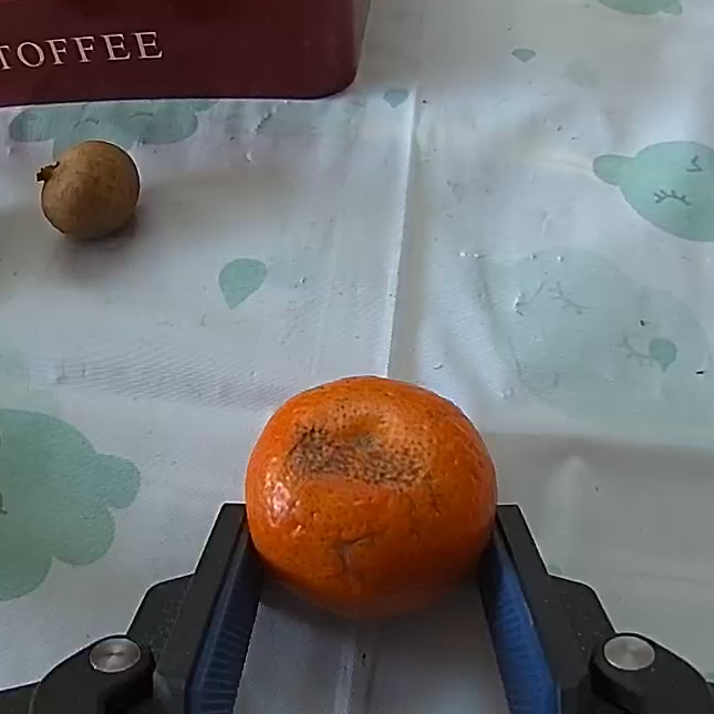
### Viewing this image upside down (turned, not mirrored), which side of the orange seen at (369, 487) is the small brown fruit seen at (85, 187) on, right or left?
Right

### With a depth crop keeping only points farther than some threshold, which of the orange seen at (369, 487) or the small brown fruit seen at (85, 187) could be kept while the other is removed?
The small brown fruit

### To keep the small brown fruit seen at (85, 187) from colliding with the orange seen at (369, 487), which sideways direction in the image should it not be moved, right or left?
Right

